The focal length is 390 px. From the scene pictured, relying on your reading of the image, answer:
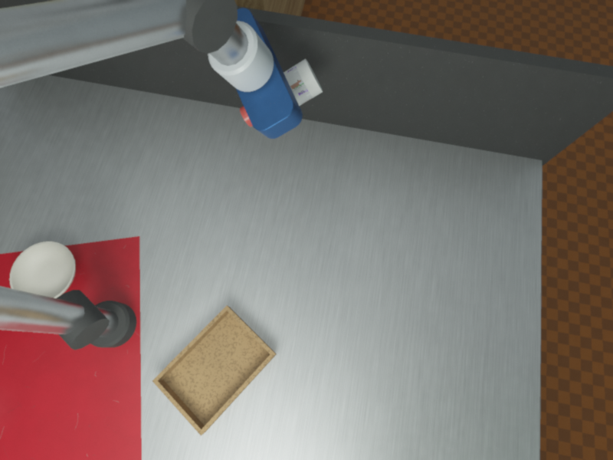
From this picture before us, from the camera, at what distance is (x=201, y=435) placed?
55.1 centimetres

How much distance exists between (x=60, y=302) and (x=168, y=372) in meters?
0.21

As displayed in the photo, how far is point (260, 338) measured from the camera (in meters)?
0.61

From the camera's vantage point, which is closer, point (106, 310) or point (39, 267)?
point (106, 310)

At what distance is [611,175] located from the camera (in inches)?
59.24

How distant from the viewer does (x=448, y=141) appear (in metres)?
0.72

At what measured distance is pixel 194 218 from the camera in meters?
0.68

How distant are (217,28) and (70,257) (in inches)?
18.92

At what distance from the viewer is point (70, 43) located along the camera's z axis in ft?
0.83

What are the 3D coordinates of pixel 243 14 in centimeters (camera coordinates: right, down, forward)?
(-7.6, -25.9, 46.5)

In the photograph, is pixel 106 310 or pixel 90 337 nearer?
pixel 90 337

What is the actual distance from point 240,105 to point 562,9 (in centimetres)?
181.5

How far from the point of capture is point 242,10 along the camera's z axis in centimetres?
46.6

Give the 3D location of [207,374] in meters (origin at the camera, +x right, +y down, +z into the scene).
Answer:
(-0.153, 0.223, 0.596)

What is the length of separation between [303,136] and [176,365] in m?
0.45

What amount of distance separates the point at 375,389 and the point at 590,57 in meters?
1.85

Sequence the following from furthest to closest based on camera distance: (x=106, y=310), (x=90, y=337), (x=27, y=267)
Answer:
(x=27, y=267) → (x=106, y=310) → (x=90, y=337)

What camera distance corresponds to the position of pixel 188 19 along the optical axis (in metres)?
0.32

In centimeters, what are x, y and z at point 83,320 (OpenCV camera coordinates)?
(-28.4, 11.5, 49.1)

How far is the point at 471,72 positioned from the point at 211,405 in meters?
0.62

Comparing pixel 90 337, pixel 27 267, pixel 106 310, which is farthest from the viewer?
pixel 27 267

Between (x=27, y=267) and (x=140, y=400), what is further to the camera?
(x=27, y=267)

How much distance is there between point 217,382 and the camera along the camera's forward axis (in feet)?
1.95
